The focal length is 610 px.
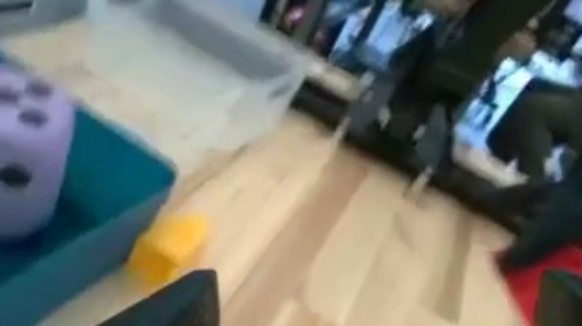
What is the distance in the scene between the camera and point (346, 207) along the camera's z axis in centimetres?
57.7

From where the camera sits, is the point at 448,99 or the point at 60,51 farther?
the point at 448,99

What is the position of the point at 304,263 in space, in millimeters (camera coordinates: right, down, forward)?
(12, 81, 483)

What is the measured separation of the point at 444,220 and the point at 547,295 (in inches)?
21.70

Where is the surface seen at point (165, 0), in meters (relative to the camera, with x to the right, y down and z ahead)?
(-0.135, -0.176, 0.676)

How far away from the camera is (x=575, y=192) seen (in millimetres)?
239

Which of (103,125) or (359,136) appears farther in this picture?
(359,136)

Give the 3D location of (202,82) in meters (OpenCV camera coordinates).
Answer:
(-0.077, -0.070, 0.543)

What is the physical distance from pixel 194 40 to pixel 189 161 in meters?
0.214

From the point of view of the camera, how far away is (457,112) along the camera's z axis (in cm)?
67.9

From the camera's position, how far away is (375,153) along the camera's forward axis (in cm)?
68.7

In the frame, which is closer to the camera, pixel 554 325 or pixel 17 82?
pixel 554 325

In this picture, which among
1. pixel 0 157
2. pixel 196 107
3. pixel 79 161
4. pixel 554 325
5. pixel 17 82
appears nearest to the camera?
pixel 554 325

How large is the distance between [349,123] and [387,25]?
239.5 cm

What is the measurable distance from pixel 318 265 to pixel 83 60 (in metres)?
0.303

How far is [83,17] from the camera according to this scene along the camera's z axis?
607 mm

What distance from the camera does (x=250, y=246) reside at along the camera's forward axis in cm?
47.2

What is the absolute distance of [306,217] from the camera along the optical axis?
0.538 meters

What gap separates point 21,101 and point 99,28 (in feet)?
0.756

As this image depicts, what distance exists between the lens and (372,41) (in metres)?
2.985

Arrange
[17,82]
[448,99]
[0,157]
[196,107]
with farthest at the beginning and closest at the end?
[448,99], [196,107], [17,82], [0,157]

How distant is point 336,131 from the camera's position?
0.692m
